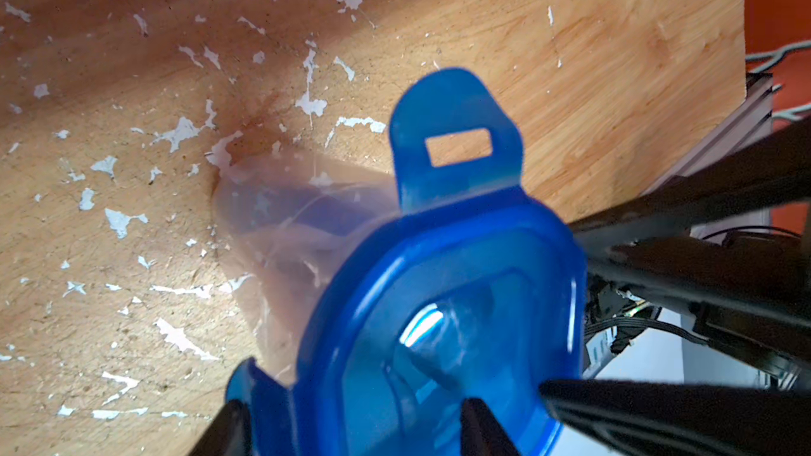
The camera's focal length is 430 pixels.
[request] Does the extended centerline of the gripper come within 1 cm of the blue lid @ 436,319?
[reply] Nope.
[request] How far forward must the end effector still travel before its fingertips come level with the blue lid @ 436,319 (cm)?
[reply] Around 1.1 cm.
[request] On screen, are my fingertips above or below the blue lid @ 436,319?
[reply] Below.
